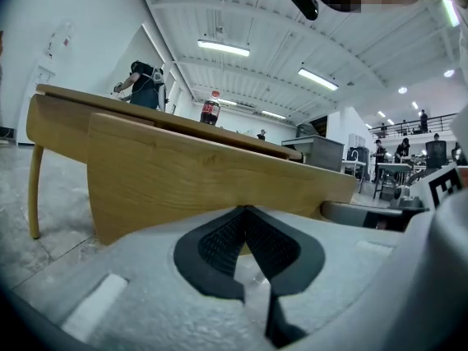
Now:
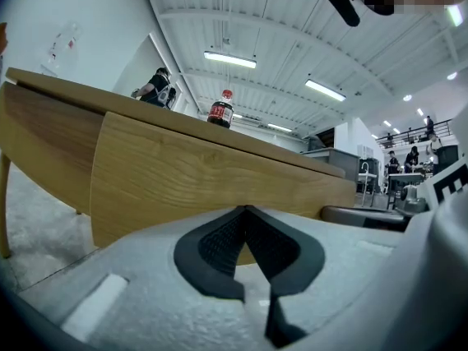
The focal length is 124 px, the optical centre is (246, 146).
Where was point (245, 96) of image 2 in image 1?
[239, 83]
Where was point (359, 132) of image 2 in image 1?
[352, 121]
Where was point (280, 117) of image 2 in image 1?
[274, 105]
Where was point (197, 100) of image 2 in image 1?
[191, 88]
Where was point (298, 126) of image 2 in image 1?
[292, 113]
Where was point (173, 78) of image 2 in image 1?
[166, 67]
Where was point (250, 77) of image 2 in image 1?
[244, 65]
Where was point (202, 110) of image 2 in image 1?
[196, 97]
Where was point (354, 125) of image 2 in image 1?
[347, 114]
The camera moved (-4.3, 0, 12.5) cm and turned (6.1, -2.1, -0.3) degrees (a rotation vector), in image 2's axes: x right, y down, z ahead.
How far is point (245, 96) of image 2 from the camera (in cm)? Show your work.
Match in image 1: (239, 83)
Lens distortion: small
Corrected for the turn = (239, 83) rotated by (-6.1, 2.1, 0.3) degrees = (244, 99)
Parallax in y = 99 − 96 = 3 px, too small to triangulate
Depth ≈ 432.7 cm
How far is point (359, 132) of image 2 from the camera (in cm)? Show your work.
Match in image 1: (352, 121)
Lens distortion: too large to triangulate
Depth ≈ 394.4 cm
